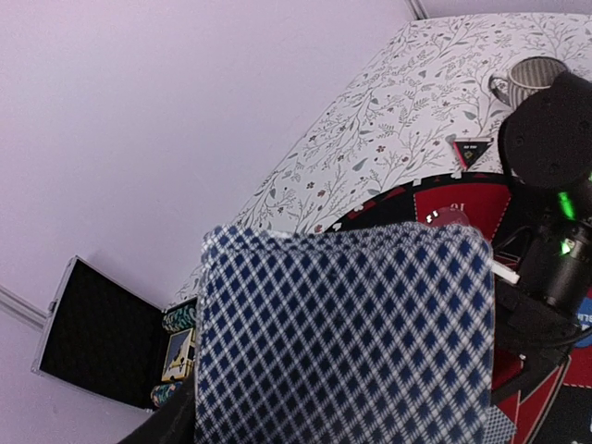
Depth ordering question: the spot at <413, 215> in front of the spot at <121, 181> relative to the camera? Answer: yes
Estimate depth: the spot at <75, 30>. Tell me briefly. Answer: Around 385 mm.
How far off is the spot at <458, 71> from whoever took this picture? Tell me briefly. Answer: Close to 496 mm.
